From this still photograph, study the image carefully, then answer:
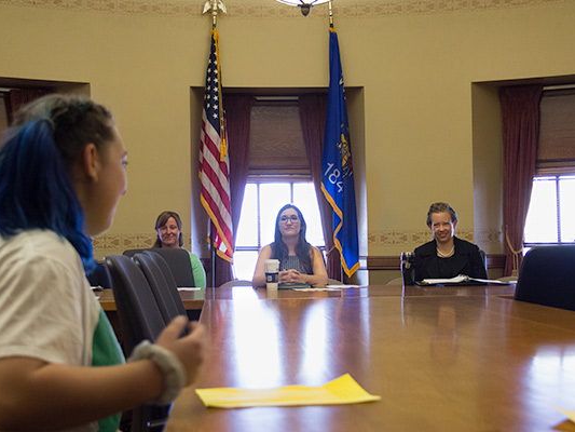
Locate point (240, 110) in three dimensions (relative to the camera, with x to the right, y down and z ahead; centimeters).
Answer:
(-54, -120, 715)

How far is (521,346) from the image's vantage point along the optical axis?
1.40 metres

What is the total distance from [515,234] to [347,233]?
1.85m

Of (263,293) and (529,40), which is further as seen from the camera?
(529,40)

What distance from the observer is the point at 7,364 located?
31.6 inches

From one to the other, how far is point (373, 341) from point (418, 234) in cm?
535

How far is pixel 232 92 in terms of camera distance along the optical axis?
23.2ft

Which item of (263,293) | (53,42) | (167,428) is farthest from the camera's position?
(53,42)

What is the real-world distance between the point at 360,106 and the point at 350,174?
797 mm

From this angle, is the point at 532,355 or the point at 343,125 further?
the point at 343,125

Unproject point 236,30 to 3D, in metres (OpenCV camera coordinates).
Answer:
(-0.55, -1.99, 6.77)

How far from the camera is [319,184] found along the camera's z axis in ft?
23.5

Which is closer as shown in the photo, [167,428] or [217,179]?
[167,428]

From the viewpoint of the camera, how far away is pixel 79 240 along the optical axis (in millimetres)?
1004

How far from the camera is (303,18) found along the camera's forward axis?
683 centimetres

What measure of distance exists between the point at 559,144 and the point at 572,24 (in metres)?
1.27

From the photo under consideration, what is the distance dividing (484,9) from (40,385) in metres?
6.85

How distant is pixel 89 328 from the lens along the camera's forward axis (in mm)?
984

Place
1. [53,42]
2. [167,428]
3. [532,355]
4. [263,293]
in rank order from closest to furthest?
[167,428], [532,355], [263,293], [53,42]

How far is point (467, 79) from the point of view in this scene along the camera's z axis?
22.2 feet

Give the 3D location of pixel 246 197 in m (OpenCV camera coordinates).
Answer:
(-0.47, -0.22, 7.27)

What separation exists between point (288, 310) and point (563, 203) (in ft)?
18.4

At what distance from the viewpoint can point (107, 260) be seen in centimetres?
140
